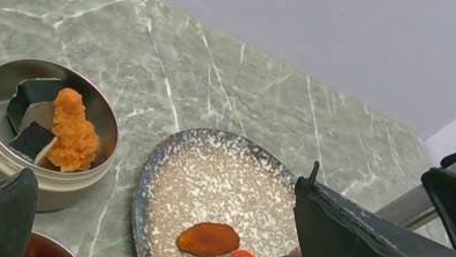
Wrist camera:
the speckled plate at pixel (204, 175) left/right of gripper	Right
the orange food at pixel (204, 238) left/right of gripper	Right
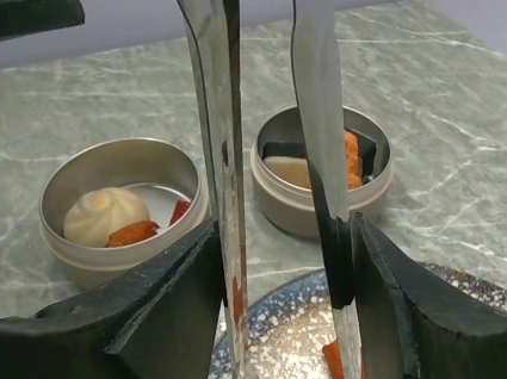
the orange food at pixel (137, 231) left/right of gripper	Left
